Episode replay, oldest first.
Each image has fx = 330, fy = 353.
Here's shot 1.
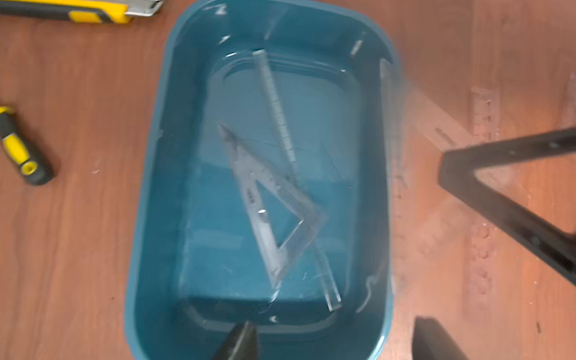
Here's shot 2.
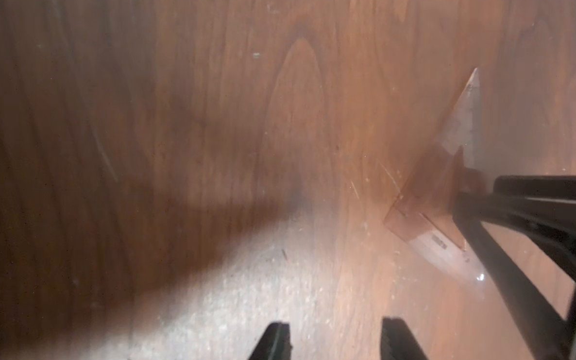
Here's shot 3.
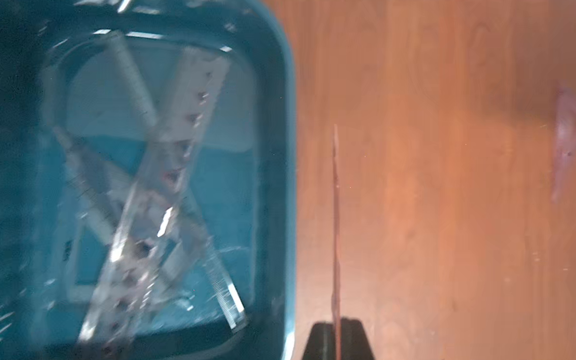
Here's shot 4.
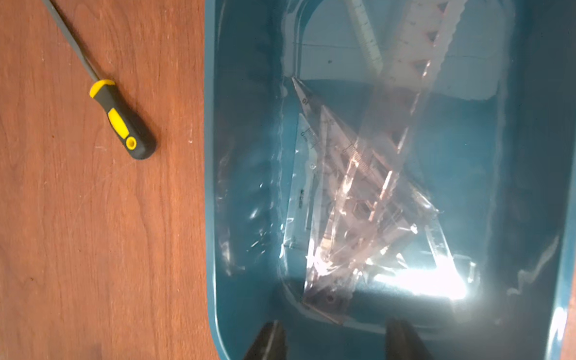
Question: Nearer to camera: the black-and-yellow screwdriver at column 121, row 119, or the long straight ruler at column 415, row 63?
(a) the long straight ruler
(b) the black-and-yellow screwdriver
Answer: (a) the long straight ruler

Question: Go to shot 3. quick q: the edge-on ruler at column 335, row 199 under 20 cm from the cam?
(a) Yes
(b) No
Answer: (b) No

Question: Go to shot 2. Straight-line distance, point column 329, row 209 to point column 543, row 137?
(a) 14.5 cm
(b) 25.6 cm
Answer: (a) 14.5 cm

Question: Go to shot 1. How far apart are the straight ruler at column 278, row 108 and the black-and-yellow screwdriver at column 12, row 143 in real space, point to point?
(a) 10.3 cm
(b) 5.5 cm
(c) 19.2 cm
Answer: (c) 19.2 cm

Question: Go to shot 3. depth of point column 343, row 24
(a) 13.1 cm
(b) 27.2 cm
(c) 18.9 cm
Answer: (b) 27.2 cm

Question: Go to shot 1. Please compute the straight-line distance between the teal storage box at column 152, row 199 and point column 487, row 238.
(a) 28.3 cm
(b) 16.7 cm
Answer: (a) 28.3 cm

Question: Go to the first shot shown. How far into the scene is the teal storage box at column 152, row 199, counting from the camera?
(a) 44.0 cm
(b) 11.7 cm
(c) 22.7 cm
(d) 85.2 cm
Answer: (c) 22.7 cm

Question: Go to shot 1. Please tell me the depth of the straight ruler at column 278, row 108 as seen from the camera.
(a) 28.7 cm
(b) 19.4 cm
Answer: (a) 28.7 cm

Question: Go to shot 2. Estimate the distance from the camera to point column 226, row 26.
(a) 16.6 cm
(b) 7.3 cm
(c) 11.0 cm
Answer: (c) 11.0 cm

